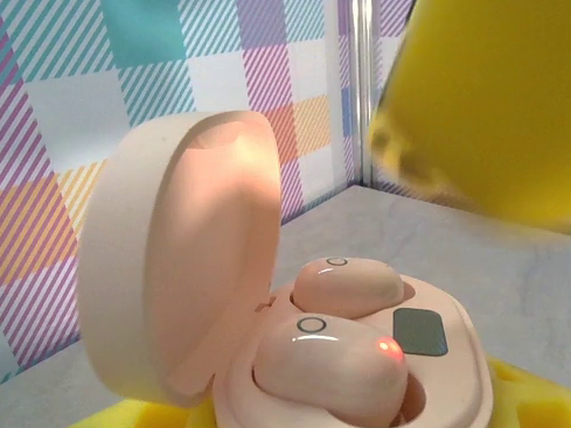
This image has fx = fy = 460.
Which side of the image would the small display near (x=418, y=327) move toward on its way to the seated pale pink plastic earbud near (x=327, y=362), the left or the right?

left

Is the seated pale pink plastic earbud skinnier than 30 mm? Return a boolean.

True

